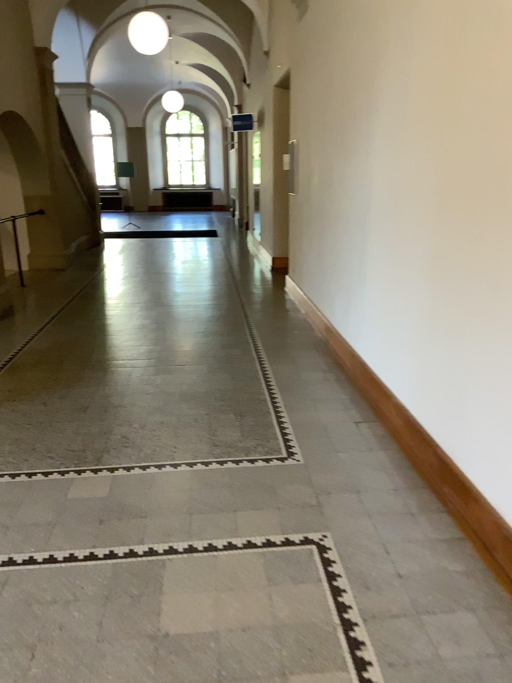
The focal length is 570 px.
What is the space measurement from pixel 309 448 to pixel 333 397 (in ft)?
2.51

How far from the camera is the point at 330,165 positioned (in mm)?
4766

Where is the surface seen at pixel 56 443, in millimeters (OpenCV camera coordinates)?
(-1150, 630, 3283)

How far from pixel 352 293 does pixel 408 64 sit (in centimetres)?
165

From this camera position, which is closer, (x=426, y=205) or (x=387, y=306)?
(x=426, y=205)

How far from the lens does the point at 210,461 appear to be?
10.00 ft

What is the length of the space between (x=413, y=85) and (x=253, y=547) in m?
2.38

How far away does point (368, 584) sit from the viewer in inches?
84.4

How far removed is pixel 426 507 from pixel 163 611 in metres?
1.29

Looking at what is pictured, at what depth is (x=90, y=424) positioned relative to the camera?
11.5 feet

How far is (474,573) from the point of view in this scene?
86.1 inches

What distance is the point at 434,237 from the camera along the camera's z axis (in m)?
2.70

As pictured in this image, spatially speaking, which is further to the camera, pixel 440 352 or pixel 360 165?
pixel 360 165

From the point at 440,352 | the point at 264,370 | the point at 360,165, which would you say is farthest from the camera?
the point at 264,370

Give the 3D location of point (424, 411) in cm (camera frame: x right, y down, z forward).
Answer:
(86, 39, 288)

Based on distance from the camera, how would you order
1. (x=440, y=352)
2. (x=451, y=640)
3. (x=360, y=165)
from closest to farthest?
(x=451, y=640) → (x=440, y=352) → (x=360, y=165)

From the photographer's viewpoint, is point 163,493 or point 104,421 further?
point 104,421

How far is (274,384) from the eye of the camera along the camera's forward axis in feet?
13.5

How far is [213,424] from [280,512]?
3.30 ft

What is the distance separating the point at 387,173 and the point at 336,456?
167 centimetres

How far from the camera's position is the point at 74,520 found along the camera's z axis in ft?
8.40

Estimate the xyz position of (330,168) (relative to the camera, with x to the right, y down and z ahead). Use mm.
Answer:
(636, -1392, 4766)

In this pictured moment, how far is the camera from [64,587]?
2.14 metres
